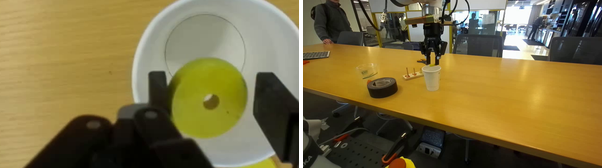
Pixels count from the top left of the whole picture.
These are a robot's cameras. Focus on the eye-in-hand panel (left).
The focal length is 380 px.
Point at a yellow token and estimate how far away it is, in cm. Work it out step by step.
Position in the image: (203, 123)
Edges: (206, 138), (209, 58)
Span in pixels = sqrt((209 - 206)^2 + (138 - 58)^2) = 80 px
Physical span ≈ 3.9 cm
Depth = focal length * physical span / span in pixels = 380 * 3.9 / 80 = 18.5 cm
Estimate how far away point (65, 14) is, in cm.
30.3
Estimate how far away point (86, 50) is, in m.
0.304
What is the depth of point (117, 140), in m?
0.119
